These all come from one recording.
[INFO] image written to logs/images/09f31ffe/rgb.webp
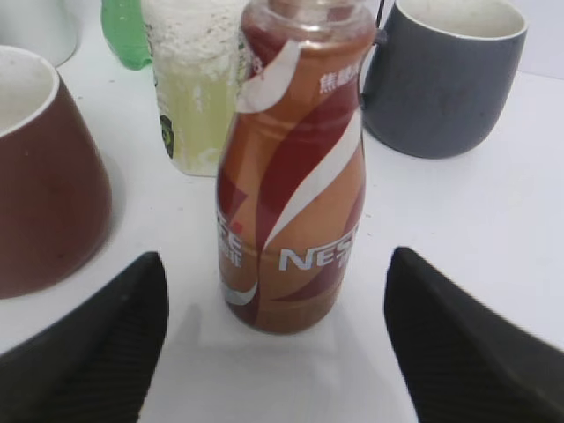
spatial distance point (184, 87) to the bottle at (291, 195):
11.0 centimeters
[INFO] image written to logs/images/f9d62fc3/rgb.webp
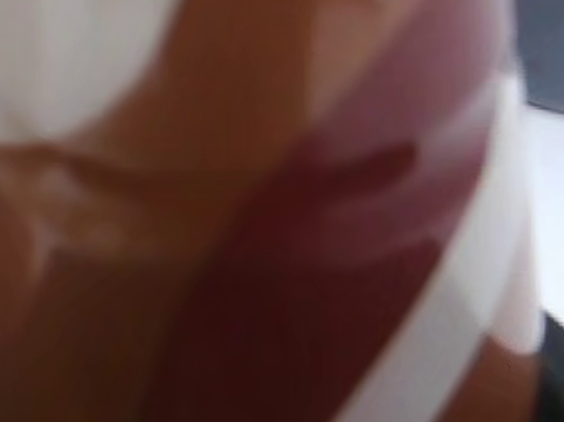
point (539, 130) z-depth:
20.1 centimeters
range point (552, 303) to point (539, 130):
5.2 centimeters
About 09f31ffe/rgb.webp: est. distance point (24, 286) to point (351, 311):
14.3 centimeters
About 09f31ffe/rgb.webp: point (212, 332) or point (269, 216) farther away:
point (212, 332)
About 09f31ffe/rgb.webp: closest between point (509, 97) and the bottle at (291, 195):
the bottle at (291, 195)
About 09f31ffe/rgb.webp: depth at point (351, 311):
20.0 centimeters
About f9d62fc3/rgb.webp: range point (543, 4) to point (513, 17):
0.8 centimeters
